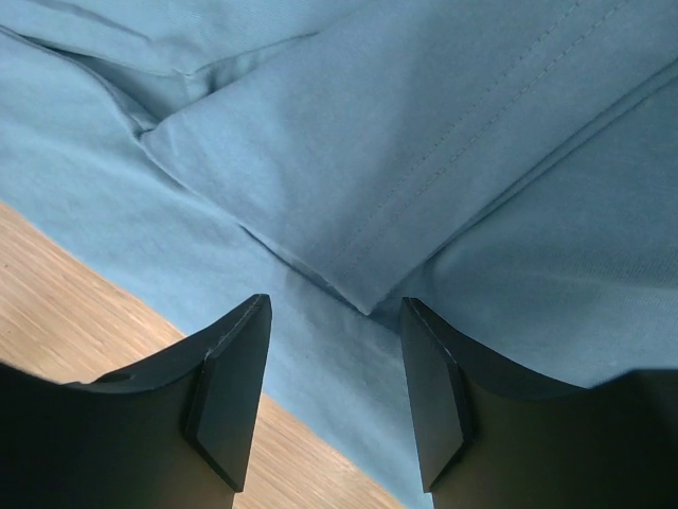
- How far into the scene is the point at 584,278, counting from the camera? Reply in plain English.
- The distance between the lens and the point at 584,278 is 12.6cm.
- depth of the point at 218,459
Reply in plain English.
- Seen from the camera, the point at 218,459 lies at a depth of 8.7cm.
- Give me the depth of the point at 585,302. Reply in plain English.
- The point at 585,302 is at a depth of 12.8cm.
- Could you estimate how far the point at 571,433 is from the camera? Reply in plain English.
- The camera is separated from the point at 571,433 by 4.5cm.
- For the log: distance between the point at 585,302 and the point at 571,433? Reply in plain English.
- Taking depth into account, the point at 585,302 and the point at 571,433 are 9.8cm apart.
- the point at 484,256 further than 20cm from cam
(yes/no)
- No
